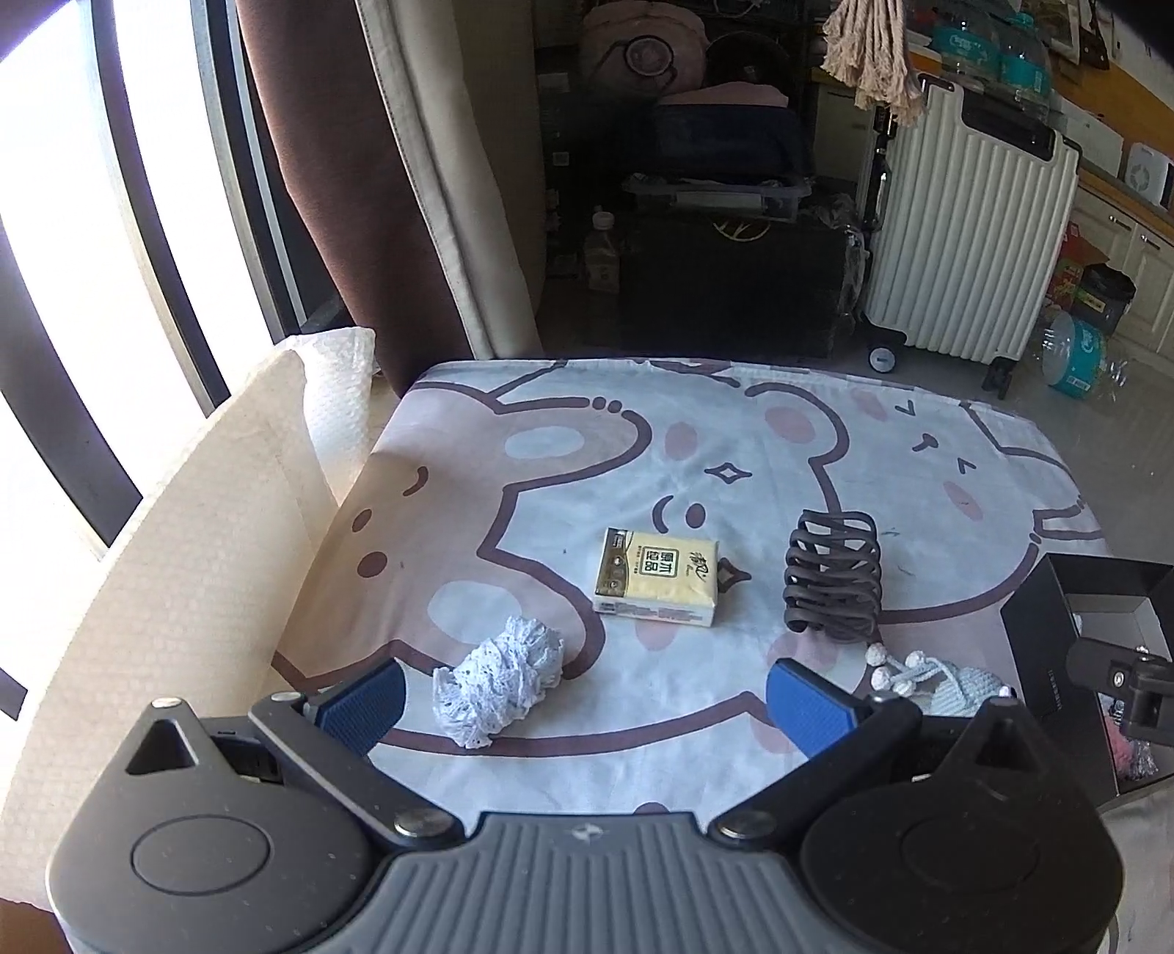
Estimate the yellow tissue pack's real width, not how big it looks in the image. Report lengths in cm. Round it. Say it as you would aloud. Seven centimetres.
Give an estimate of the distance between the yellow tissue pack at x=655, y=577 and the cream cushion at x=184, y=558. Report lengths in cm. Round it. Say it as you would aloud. Twenty-eight centimetres.
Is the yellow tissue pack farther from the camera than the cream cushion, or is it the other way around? The yellow tissue pack.
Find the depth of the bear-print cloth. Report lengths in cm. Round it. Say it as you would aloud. Forty-three centimetres.
